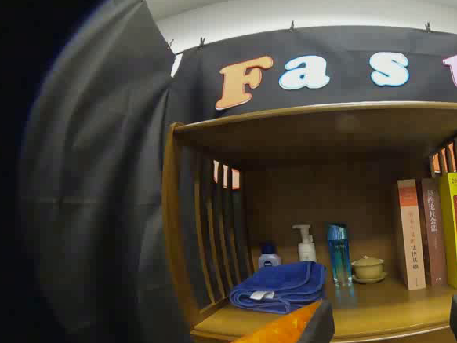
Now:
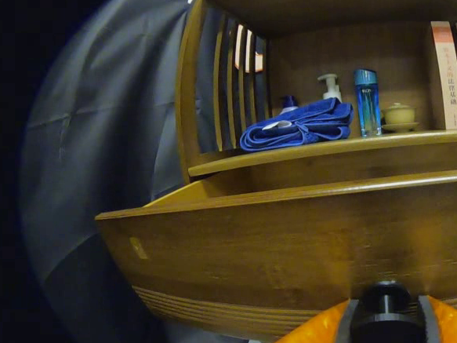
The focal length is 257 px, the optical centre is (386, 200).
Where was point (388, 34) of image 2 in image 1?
[357, 176]
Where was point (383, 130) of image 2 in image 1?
[354, 282]
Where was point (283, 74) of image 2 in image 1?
[259, 212]
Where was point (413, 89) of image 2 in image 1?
[380, 237]
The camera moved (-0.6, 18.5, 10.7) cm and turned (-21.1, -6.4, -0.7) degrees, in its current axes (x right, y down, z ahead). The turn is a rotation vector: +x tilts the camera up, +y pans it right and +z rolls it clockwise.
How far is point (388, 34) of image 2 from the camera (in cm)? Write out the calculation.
Same point in image 1: (357, 176)
Lens distortion: too large to triangulate
Estimated depth ≈ 57.7 cm
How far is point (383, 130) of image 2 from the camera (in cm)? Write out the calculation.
Same point in image 1: (354, 282)
Lens distortion: too large to triangulate
Estimated depth ≈ 61.6 cm
